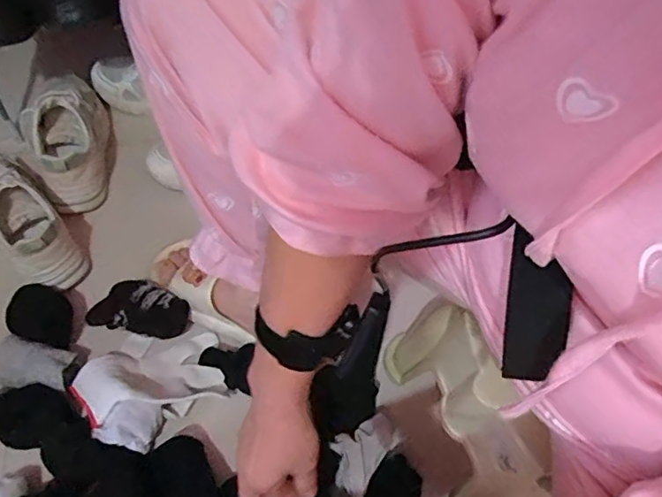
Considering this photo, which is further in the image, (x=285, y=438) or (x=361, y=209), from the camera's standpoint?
(x=285, y=438)

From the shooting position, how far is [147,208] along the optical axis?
0.84 meters

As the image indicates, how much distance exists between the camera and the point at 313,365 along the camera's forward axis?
0.42 m

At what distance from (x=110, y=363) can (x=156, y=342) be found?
2.68 inches

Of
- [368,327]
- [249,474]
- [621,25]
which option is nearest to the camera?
[621,25]

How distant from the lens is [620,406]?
30.2 cm

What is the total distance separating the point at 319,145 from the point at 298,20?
0.07m

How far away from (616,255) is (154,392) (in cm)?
52.6

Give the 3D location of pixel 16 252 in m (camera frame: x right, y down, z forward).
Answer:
(-0.390, 0.005, 0.659)

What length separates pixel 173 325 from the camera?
26.47 inches

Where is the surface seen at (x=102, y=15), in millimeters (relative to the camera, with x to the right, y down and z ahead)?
(-303, -308, 711)

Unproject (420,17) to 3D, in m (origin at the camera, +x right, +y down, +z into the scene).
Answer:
(0.037, -0.098, 0.235)

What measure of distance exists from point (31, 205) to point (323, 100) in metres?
0.59

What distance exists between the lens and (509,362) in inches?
12.48

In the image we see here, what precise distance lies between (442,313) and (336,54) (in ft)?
1.22

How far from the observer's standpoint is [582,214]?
0.758 ft

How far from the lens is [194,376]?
0.67m

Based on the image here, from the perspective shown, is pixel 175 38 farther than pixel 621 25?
Yes

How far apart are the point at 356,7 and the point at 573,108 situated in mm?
104

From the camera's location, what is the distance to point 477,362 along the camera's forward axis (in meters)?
0.51

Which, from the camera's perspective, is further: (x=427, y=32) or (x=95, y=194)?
(x=95, y=194)

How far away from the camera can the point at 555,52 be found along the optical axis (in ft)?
0.69

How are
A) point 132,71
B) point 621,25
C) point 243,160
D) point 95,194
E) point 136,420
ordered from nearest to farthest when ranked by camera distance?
point 621,25 → point 243,160 → point 136,420 → point 95,194 → point 132,71
